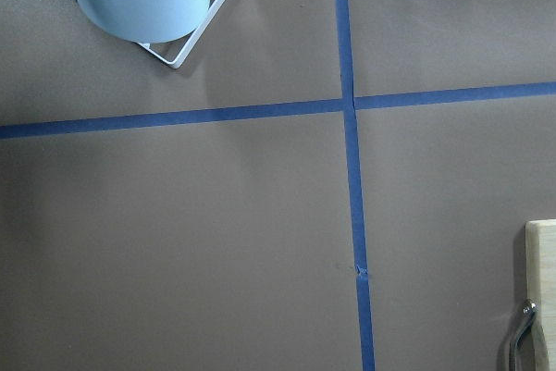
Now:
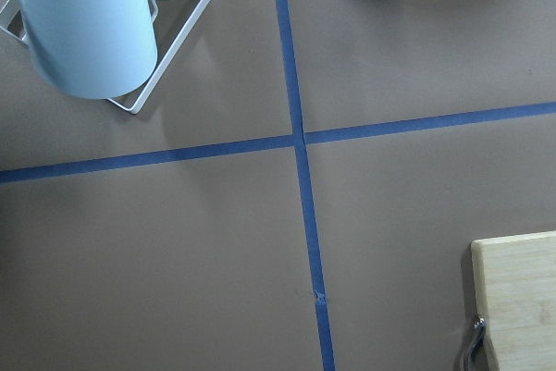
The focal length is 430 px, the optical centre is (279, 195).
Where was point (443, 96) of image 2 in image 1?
[506, 65]
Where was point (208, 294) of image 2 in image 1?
[245, 263]
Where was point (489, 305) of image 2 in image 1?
[543, 290]
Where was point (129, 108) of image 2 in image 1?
[171, 62]
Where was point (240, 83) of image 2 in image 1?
[289, 41]
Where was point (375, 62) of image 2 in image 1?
[435, 24]
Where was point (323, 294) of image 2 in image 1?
[365, 269]
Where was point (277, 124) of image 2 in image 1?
[326, 86]
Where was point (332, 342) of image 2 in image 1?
[372, 320]
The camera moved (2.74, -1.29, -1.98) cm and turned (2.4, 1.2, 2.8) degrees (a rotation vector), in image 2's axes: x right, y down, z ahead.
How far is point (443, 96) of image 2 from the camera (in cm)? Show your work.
In image 1: (506, 65)
Lens distortion: small
Without the rotation = (506, 65) rotated by (-2.4, -1.2, -2.8) degrees = (486, 75)
Disparity in x = 486 - 443 = 43 px
Pixels from centre = 486 - 279 = 207 px
Depth = (focal length * move right - pixels from centre * move ahead) / disparity = (430 * 2.74 - 207 * (-1.98)) / 43 = (1178.2 - (-409.86)) / 43 = 1588.06 / 43 = 36.9 cm
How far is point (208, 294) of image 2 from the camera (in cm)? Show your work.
In image 1: (245, 263)
Lens distortion: small
Without the rotation = (245, 263) rotated by (-2.4, -1.2, -2.8) degrees = (239, 284)
Disparity in x = 239 - 208 = 31 px
Pixels from centre = 239 - 279 = -40 px
Depth = (focal length * move right - pixels from centre * move ahead) / disparity = (430 * 2.74 - (-40) * (-1.98)) / 31 = (1178.2 - 79.2) / 31 = 1099 / 31 = 35.5 cm
